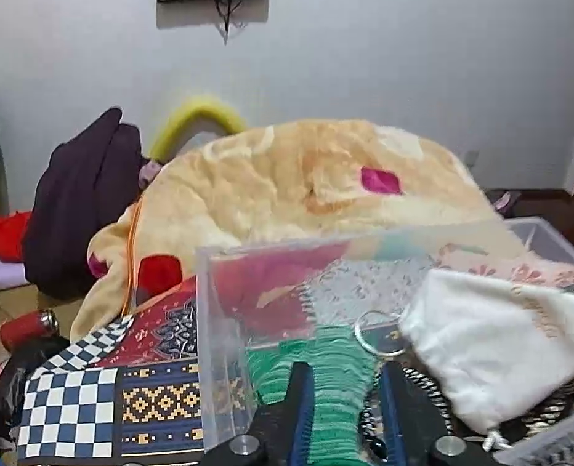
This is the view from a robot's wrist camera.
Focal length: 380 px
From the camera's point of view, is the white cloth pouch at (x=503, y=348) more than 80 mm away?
yep

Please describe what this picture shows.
The picture shows a gripper in front of a clear plastic container holding green and white fabric items, with patterned textiles, a cream blanket and a dark garment behind it against a pale wall.

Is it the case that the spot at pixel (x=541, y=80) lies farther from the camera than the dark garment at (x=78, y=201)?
yep

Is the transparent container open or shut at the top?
Open at the top

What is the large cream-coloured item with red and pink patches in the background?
It appears to be a soft blanket or similar piece of fabric.

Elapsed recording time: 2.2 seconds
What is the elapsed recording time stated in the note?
The stated elapsed recording time is 2.2 seconds.

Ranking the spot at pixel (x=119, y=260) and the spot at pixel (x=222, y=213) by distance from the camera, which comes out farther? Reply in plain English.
From the camera's viewpoint, the farther of the spot at pixel (x=119, y=260) and the spot at pixel (x=222, y=213) is the spot at pixel (x=222, y=213).

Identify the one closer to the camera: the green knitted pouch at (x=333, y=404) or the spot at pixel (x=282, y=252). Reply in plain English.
From the camera's viewpoint, the closer of the green knitted pouch at (x=333, y=404) and the spot at pixel (x=282, y=252) is the green knitted pouch at (x=333, y=404).

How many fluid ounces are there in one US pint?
There are 16 US fluid ounces in one US pint.

